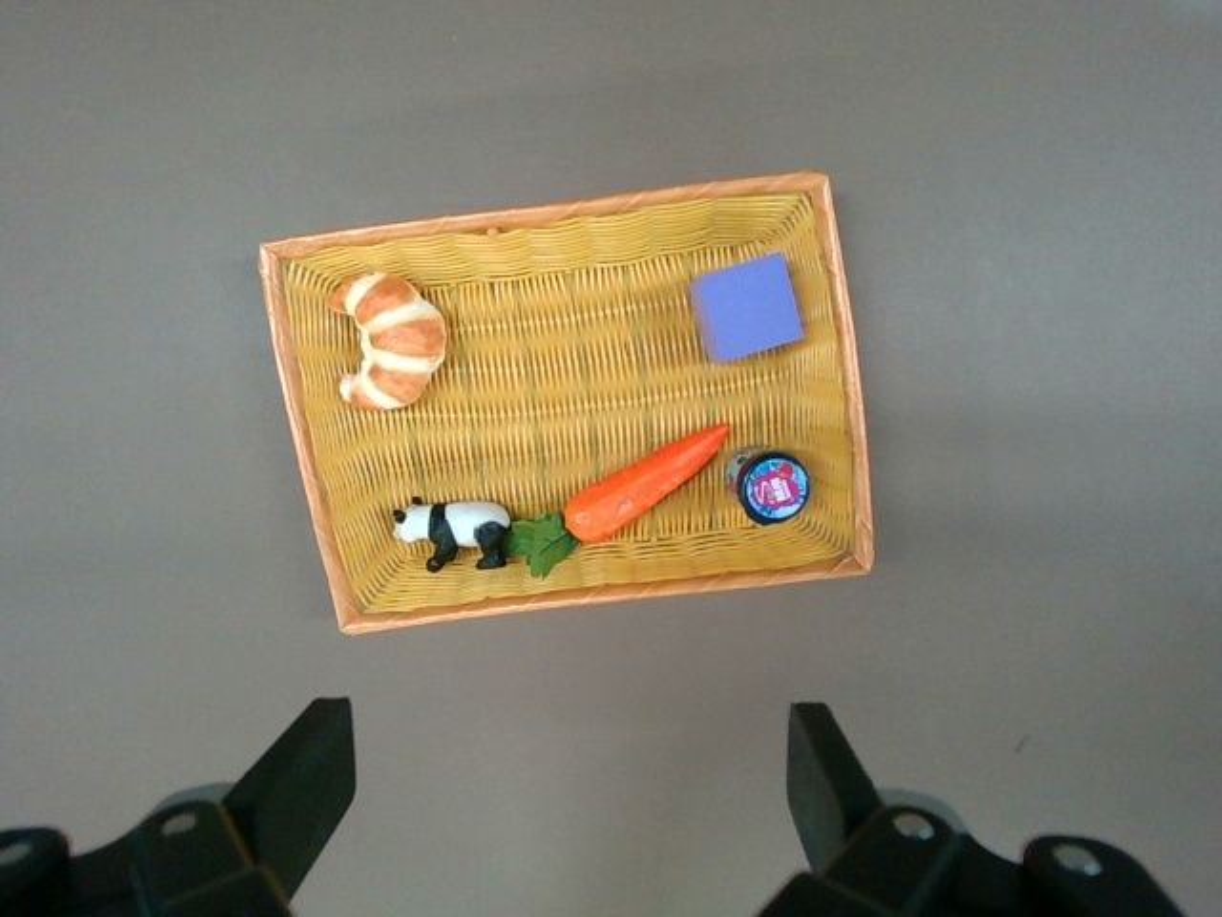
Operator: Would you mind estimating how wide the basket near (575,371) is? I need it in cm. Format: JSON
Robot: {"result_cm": 27.9}
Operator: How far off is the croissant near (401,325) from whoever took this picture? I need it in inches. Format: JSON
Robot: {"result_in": 20.6}
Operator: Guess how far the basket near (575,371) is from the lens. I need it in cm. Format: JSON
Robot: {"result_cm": 57.5}
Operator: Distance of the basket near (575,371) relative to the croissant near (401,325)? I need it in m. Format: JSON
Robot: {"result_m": 0.134}
